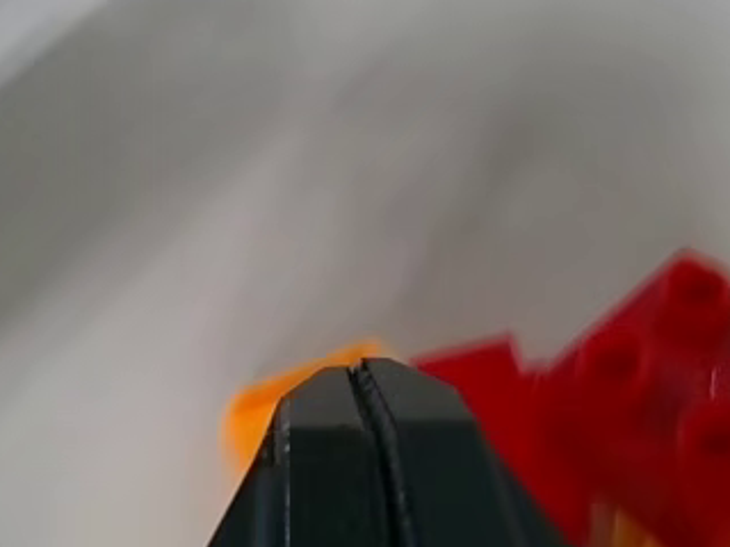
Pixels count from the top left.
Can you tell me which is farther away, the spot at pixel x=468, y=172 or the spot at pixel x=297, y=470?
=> The spot at pixel x=468, y=172
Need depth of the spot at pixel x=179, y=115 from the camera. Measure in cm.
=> Approximately 24.7 cm
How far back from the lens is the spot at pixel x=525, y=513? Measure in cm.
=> Approximately 6.8 cm
